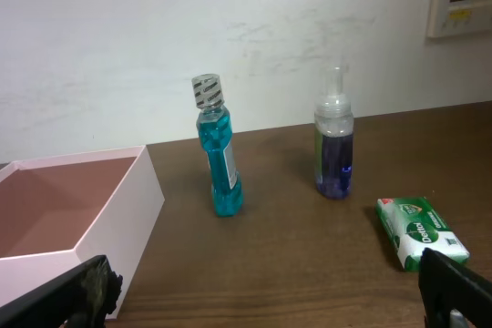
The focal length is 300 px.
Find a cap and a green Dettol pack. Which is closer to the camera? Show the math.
Cap: at (206, 82), depth ≈ 32.1 cm
Green Dettol pack: at (416, 228), depth ≈ 28.8 cm
Compare the depths: 28.8 < 32.1
Answer: green Dettol pack
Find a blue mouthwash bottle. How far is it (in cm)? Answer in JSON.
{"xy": [214, 124], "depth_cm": 32.7}
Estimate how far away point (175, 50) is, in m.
0.542
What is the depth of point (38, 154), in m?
0.644
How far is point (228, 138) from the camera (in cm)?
34.6
